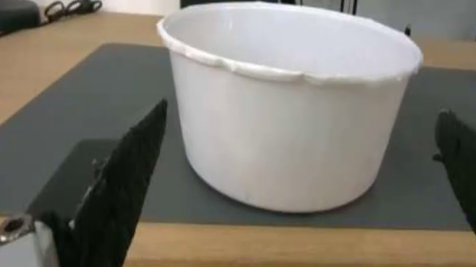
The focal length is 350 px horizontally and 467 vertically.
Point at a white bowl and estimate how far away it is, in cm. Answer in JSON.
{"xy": [290, 90], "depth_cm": 22.7}
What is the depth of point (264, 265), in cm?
24.4
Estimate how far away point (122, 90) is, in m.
0.45
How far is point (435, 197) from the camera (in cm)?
31.0
